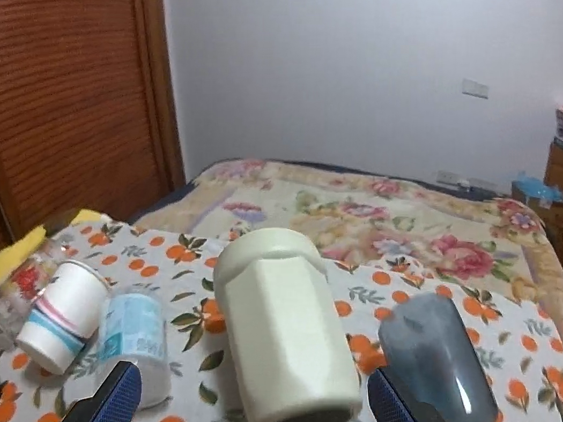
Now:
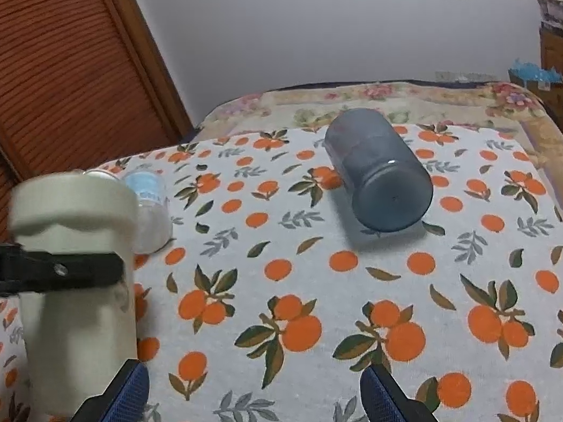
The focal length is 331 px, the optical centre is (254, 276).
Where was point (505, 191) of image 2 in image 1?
[539, 396]
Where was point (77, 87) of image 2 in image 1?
[82, 106]
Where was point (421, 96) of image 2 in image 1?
[427, 202]
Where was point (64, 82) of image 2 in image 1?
[70, 97]
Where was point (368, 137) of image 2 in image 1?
[445, 351]
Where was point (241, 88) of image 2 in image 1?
[242, 145]
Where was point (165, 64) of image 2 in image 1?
[174, 101]
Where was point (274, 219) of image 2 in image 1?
hidden
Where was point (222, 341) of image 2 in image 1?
out of view
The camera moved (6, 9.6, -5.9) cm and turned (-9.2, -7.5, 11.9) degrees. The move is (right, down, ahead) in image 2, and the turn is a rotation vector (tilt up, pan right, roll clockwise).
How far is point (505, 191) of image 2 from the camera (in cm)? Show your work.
In image 1: (539, 396)
Lens distortion: too large to triangulate
Estimated depth ≈ 22.5 cm
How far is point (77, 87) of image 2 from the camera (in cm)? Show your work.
In image 1: (82, 106)
Lens distortion: too large to triangulate
Estimated depth ≈ 85.4 cm
